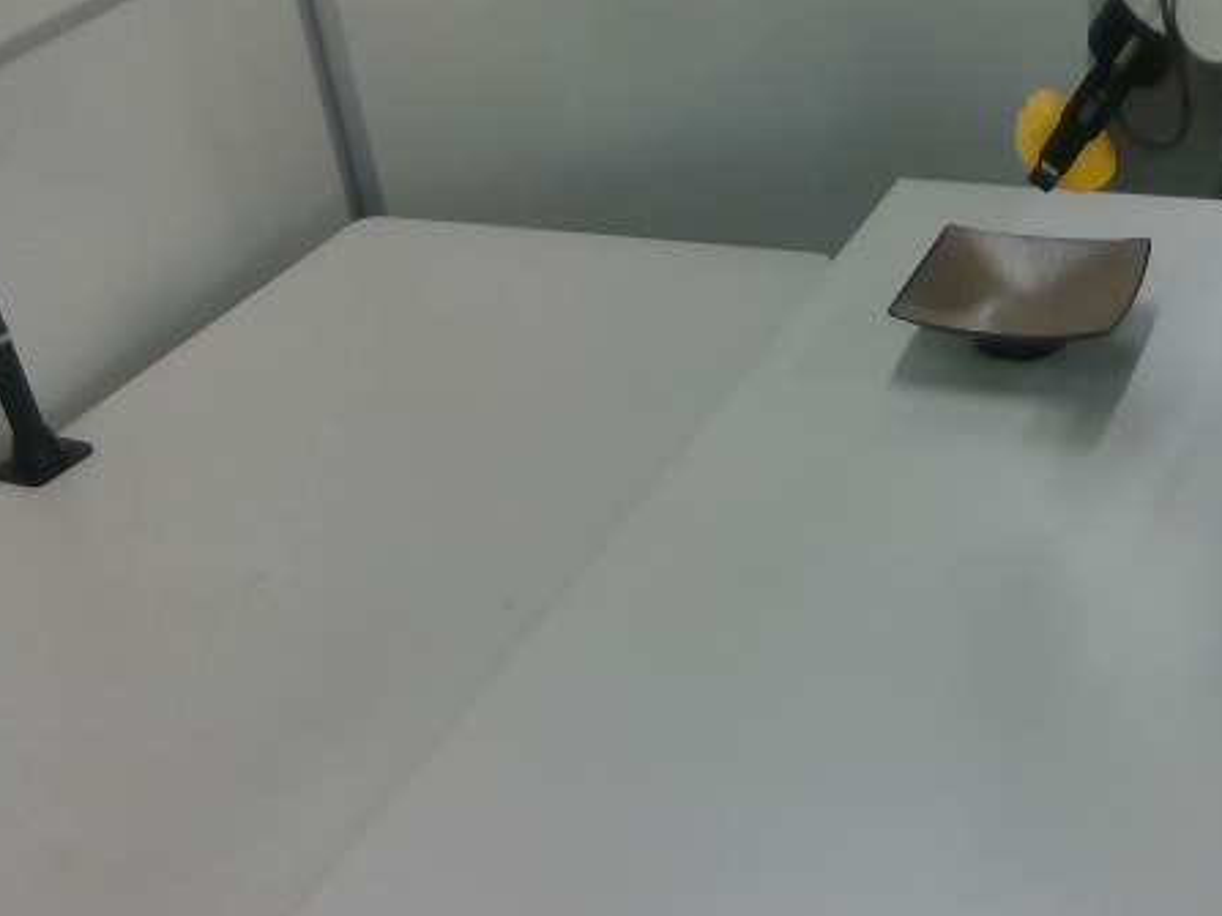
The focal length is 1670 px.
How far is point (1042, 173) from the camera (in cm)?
137.0
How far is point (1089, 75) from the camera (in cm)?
131.2
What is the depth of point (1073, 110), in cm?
128.6
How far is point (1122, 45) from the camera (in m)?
1.262
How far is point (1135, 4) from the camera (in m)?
1.229
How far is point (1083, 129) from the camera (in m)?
1.292
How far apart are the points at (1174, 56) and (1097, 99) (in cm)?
6.5
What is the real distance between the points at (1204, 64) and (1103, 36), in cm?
17.5
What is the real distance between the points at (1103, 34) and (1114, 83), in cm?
3.7
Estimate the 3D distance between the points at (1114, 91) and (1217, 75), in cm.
18.0
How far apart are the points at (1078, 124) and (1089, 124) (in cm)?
0.9
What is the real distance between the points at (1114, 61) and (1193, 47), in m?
0.168
